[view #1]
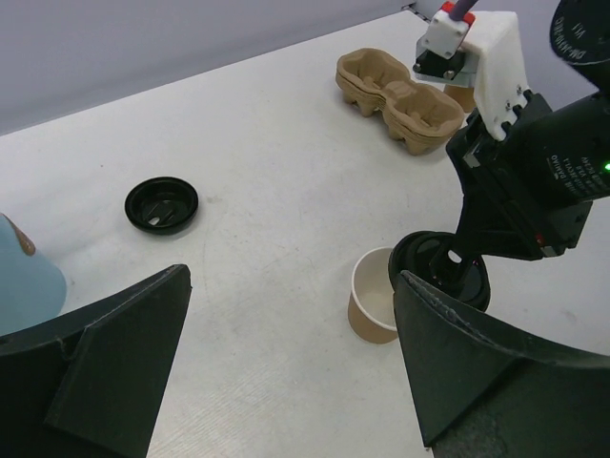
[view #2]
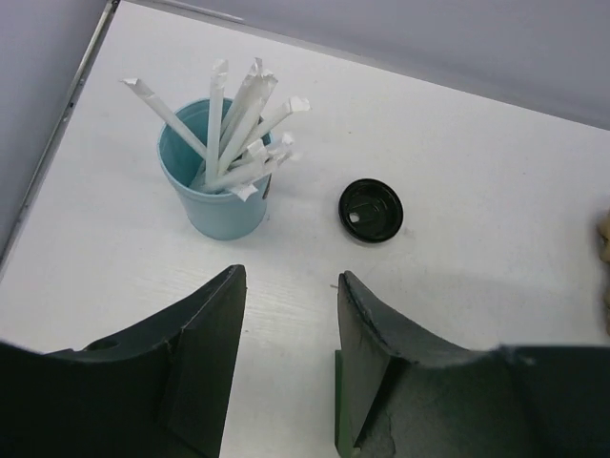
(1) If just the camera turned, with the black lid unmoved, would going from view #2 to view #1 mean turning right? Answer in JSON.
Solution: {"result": "yes"}
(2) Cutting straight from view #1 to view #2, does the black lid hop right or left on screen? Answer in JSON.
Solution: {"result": "right"}
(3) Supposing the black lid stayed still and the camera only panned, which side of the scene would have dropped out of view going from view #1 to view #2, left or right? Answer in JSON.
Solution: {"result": "right"}
